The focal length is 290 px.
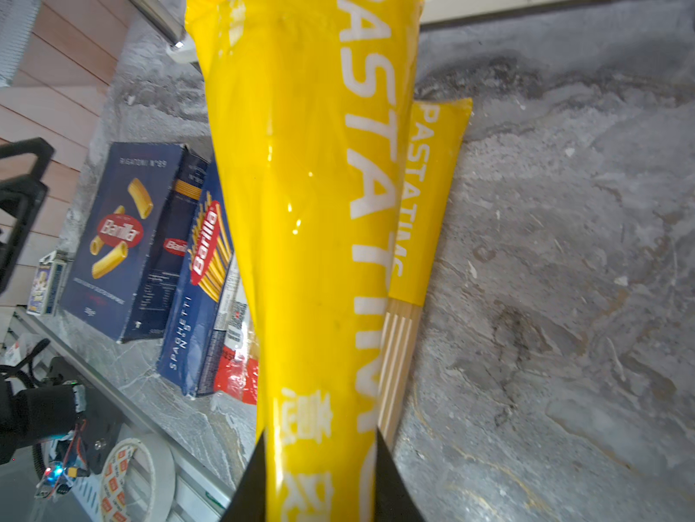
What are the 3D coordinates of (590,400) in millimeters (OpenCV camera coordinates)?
(143, 78, 195)

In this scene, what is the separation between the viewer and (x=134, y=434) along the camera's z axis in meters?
0.313

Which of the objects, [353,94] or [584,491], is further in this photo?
[584,491]

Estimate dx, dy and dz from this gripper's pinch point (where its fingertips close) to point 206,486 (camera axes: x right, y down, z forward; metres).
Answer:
(-0.126, 0.158, 0.179)

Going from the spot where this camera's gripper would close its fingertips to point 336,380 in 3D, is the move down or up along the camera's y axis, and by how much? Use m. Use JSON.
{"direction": "up", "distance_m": 0.025}

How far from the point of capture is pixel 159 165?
0.291 metres

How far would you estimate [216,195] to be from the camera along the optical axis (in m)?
0.284

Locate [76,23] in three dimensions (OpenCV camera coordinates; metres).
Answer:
(-0.524, -0.431, 0.493)

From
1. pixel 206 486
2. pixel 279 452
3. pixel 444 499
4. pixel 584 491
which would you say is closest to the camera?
pixel 279 452

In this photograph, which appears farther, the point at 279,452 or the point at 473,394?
the point at 473,394

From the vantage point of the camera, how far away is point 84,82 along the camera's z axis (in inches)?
20.61

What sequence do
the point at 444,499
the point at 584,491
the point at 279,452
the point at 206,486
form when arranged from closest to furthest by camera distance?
the point at 279,452, the point at 584,491, the point at 444,499, the point at 206,486

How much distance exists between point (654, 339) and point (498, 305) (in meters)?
0.076

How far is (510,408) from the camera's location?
20.7 centimetres

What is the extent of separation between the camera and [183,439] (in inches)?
11.56

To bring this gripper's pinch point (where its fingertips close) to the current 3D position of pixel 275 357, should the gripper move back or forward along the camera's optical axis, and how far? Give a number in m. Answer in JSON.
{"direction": "back", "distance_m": 0.031}

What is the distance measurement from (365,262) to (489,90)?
25.1 centimetres

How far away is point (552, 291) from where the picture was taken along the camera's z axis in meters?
0.210

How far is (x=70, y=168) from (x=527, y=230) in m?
0.782

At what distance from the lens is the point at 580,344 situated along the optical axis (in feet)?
0.659

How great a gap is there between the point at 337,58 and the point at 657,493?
0.256 metres

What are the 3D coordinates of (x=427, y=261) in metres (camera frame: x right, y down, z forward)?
(0.057, 0.000, 0.225)

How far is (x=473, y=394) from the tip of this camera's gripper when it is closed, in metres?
0.160

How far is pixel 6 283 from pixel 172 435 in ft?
0.689

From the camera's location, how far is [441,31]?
0.274 metres

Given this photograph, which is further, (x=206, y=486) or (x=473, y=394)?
(x=206, y=486)

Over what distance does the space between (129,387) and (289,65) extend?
0.426 metres
